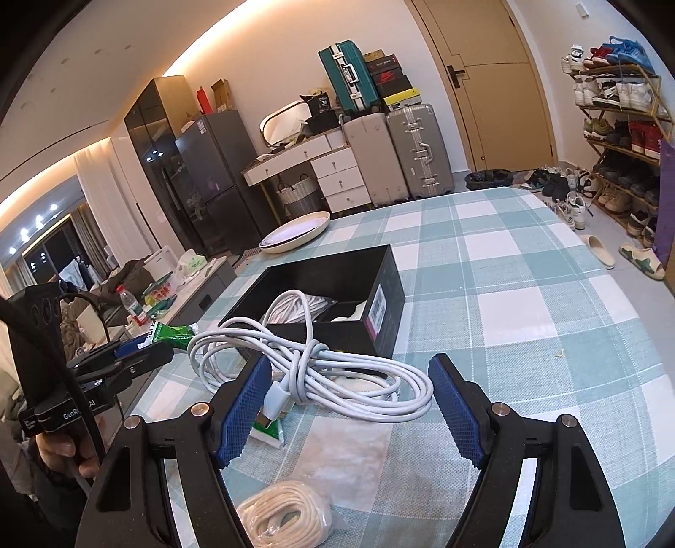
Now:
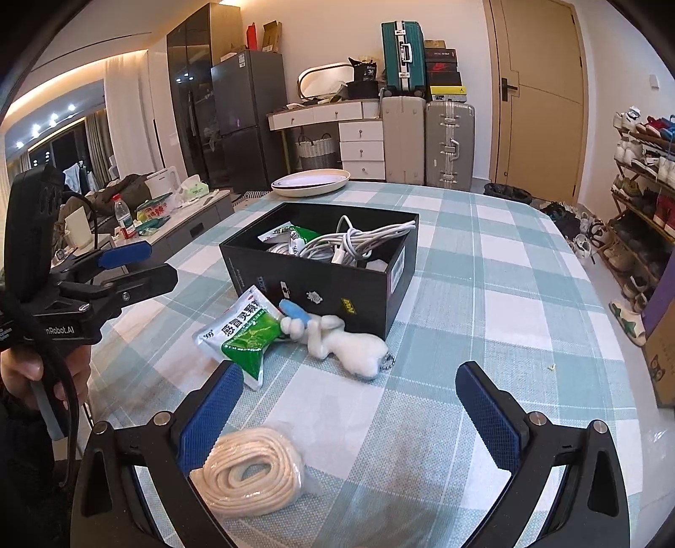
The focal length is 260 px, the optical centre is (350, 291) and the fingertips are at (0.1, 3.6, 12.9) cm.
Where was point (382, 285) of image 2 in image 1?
[362, 331]
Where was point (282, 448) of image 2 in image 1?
[306, 495]
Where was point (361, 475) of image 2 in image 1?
[384, 506]
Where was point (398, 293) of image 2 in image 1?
[387, 329]
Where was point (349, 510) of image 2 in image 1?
[378, 539]
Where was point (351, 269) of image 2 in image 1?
[330, 324]
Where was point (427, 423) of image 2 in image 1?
[438, 445]
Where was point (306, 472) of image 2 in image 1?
[333, 512]
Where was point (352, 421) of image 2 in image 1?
[367, 459]
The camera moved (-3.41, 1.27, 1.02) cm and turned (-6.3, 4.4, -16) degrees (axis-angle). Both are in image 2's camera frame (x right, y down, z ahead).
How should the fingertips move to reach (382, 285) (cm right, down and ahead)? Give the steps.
Same point in image 1: (362, 331)
Lens distortion: small
Corrected for the turn = (362, 331) rotated by (6.3, -4.4, 16) degrees = (335, 301)
Shift in x = 335 - 382 = -47 px
Pixels from centre = 335 - 350 = -15 px
Depth = (focal length · move right - pixels from centre · move ahead) / shift = (260 · (-3.41) - (-15) · 1.02) / (-47) = (-886.6 - (-15.3)) / (-47) = -871.3 / (-47) = 18.5 cm
Right of the camera = (x - centre x) · depth / focal length = (382 - 350) · 18.5 / 260 = 2.3 cm
Down from the camera = (y - centre y) · depth / focal length = (285 - 291) · 18.5 / 260 = -0.4 cm
Offset = (right, down, depth) - fingertips = (2.3, -0.4, 18.5) - (0.1, 3.6, 12.9) = (2.2, -4.0, 5.6) cm
Between the fingers? no
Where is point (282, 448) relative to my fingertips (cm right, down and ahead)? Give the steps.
Same point in image 1: (306, 495)
Lens distortion: too large to triangulate
Estimated depth ≈ 13.4 cm
Right of the camera ≈ -4.1 cm
Down from the camera ≈ 9.6 cm
Offset = (right, down, depth) - fingertips = (-4.1, 9.6, 13.4) - (0.1, 3.6, 12.9) = (-4.2, 6.0, 0.5) cm
Between the fingers? no
